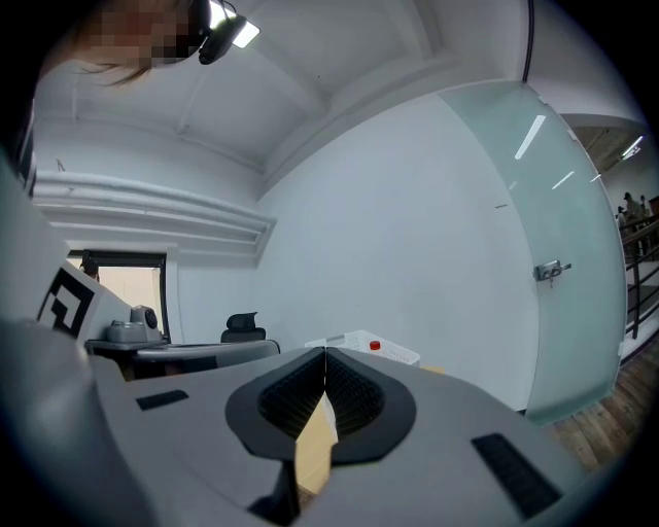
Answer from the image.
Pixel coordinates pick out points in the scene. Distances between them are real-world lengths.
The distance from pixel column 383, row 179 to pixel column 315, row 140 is 1239mm.
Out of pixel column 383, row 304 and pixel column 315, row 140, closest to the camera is pixel column 383, row 304.
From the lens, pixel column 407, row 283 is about 932mm away.
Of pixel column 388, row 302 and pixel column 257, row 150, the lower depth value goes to pixel column 388, row 302.
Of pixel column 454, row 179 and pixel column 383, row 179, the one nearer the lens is pixel column 454, row 179.
